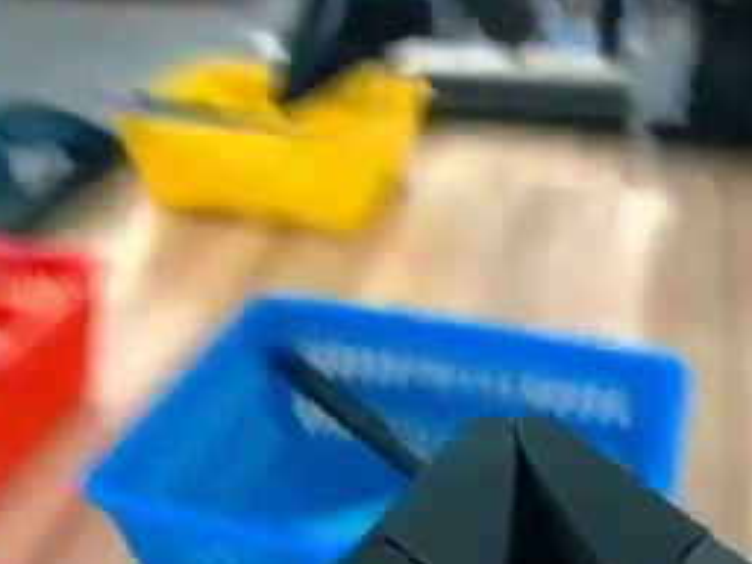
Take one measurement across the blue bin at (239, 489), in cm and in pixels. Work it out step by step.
Real size ≈ 15.8 cm
Edges: (113, 517), (609, 344)
Size in the image = √((609 - 113)² + (517 - 344)²) = 525 px
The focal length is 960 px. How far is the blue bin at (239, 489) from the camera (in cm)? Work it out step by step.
Distance = focal length · real size / size in the image = 960 · 15.8 / 525 = 28.9 cm
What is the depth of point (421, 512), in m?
0.077
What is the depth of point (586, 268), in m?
0.475
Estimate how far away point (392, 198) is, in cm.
55.4
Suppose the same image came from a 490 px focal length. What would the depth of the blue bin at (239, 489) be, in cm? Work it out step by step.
Distance = focal length · real size / size in the image = 490 · 15.8 / 525 = 14.7 cm
